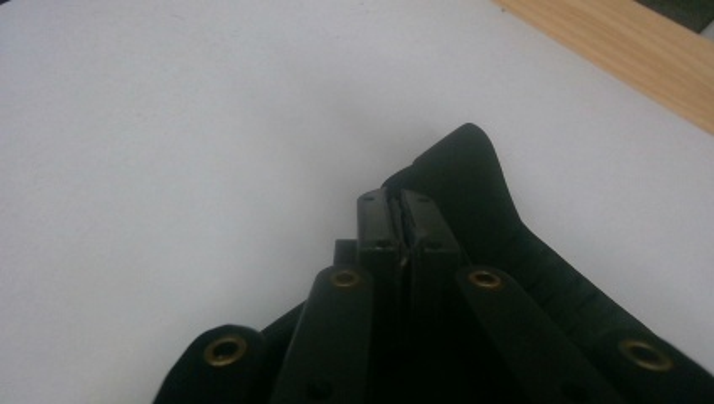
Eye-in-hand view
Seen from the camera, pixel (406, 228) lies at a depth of 9.1 cm.
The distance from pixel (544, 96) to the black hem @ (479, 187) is 8.3 cm.
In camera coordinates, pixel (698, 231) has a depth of 15.2 cm.
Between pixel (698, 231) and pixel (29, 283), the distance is 26.7 cm.
